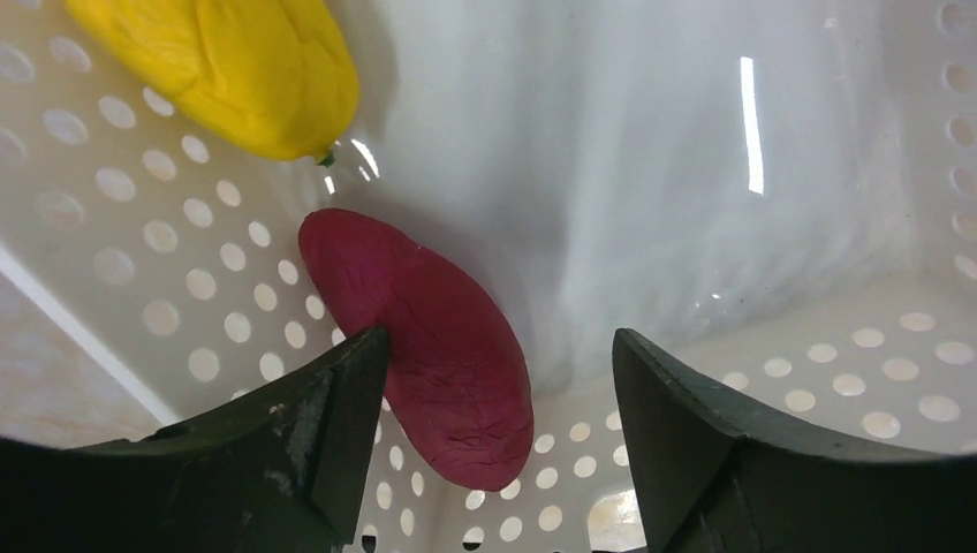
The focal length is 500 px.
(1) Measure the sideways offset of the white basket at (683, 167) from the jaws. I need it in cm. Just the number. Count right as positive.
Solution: 6.1
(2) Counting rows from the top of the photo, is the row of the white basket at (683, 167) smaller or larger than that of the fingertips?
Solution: smaller
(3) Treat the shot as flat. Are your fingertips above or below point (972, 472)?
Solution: above
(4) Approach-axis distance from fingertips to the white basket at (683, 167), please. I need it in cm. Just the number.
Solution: 5.1
